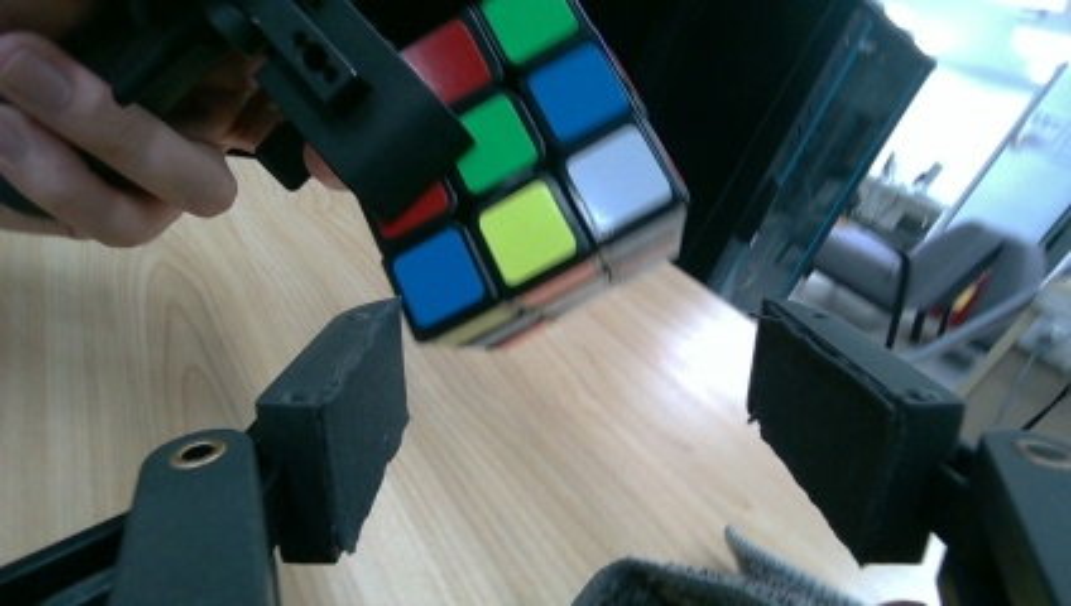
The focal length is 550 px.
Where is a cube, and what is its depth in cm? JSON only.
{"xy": [531, 162], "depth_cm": 10.0}
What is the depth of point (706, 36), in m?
1.27
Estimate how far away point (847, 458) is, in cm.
7.4
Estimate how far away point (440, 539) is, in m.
0.20
